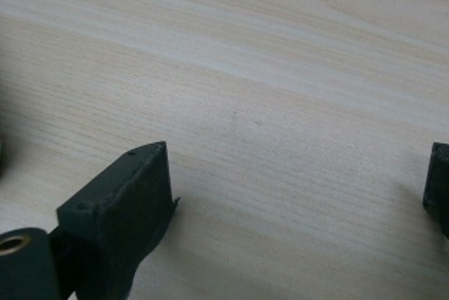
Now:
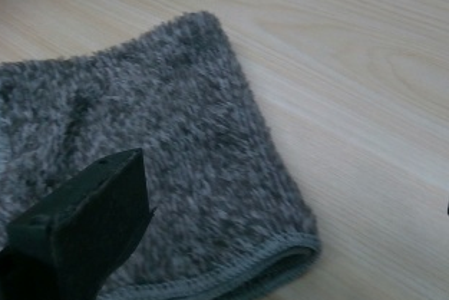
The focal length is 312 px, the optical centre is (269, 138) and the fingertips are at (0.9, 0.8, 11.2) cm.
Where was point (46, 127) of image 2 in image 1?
out of view
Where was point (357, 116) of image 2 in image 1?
[106, 11]
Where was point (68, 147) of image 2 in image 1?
out of view
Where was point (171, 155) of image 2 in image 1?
out of view
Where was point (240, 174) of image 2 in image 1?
out of view
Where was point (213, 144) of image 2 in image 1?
out of view
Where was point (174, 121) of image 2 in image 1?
out of view
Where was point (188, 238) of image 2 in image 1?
out of view
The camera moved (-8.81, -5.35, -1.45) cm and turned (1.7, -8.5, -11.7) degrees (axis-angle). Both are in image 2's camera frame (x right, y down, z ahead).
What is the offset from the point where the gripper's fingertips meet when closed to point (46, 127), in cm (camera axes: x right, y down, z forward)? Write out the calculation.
In image 1: out of view, so can't triangulate
Estimated depth ≈ 15.1 cm
Right of the camera = (x - centre x) × depth / focal length = (46 - 269) × 15.1 / 312 = -10.8 cm
Down from the camera = (y - centre y) × depth / focal length = (127 - 138) × 15.1 / 312 = -0.5 cm
Offset = (right, down, depth) - fingertips = (-10.8, -0.5, 15.1) - (0.9, 0.8, 11.2) = (-11.7, -1.3, 3.9) cm
Between the fingers? no
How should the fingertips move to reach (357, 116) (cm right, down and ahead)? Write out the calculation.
In image 1: (106, 11)
Lens distortion: small
Without the rotation = (106, 11) rotated by (-1.7, 8.5, 11.7) degrees = (188, 5)
Disparity in x = 188 - 357 = -169 px
Pixels from centre = 188 - 269 = -81 px
Depth = (focal length × move right - pixels from centre × move ahead) / disparity = (312 × (-8.81) - (-81) × (-1.45)) / (-169) = (-2748.72 - 117.45) / (-169) = -2866.17 / (-169) = 17.0 cm
Right of the camera = (x - centre x) × depth / focal length = (357 - 269) × 17.0 / 312 = 4.8 cm
Down from the camera = (y - centre y) × depth / focal length = (116 - 138) × 17.0 / 312 = -1.2 cm
Offset = (right, down, depth) - fingertips = (4.8, -1.2, 17.0) - (0.9, 0.8, 11.2) = (3.9, -2.0, 5.8) cm
Between the fingers? no
